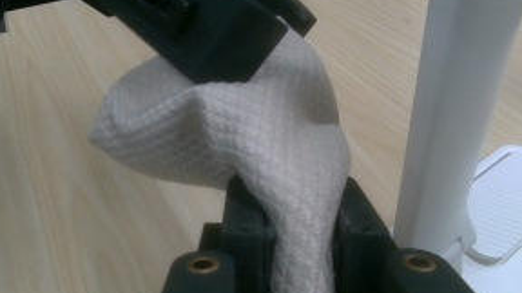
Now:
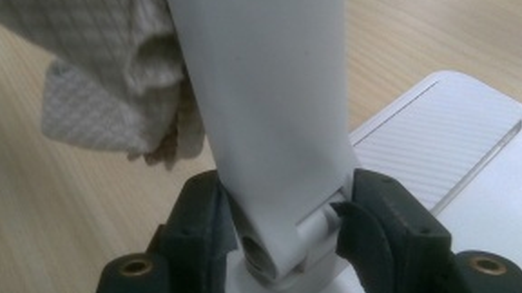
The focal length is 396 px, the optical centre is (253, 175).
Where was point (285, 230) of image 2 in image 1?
hidden
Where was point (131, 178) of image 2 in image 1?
hidden
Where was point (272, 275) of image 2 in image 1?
hidden
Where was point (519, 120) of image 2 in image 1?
out of view
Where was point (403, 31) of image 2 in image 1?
hidden
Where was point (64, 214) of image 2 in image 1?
hidden
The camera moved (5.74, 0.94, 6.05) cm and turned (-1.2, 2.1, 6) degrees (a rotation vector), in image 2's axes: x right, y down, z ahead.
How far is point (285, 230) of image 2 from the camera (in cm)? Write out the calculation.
Same point in image 1: hidden, so can't triangulate
Estimated depth ≈ 8.5 cm
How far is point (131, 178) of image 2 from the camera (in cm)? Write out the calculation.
Same point in image 1: hidden, so can't triangulate
Estimated depth ≈ 16.9 cm
